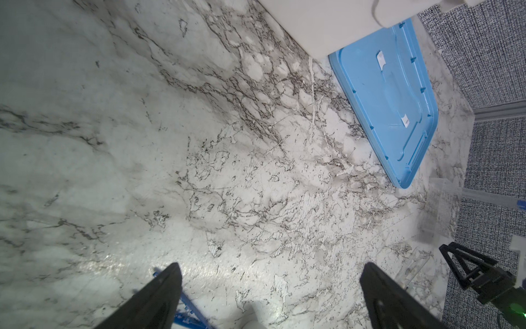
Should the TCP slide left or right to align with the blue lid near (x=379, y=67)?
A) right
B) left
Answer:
A) right
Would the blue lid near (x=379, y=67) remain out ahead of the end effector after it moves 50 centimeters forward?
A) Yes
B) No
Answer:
B) No
